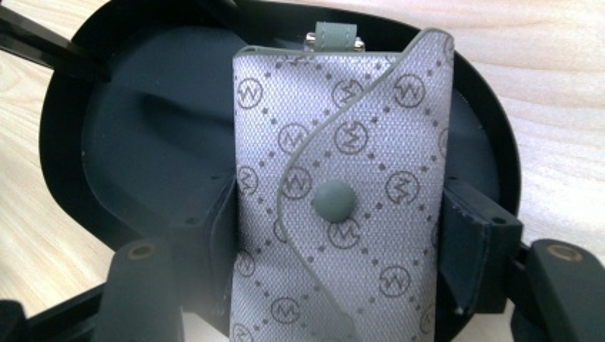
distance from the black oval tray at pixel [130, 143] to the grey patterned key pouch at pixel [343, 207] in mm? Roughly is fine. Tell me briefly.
That's roughly 198 mm.
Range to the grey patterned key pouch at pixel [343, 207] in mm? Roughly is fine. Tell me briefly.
Around 77 mm.
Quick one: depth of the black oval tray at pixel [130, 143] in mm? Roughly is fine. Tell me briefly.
It's 221 mm away.
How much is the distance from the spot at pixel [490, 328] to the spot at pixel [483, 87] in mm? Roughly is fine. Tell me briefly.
Estimated: 87 mm.
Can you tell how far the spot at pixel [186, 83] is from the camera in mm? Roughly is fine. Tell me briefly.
It's about 206 mm away.
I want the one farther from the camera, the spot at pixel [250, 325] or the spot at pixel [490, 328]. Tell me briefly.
I think the spot at pixel [490, 328].
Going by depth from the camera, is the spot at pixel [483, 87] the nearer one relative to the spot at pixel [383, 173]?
no
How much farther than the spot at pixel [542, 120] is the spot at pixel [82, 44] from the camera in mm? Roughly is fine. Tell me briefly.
About 97 mm.
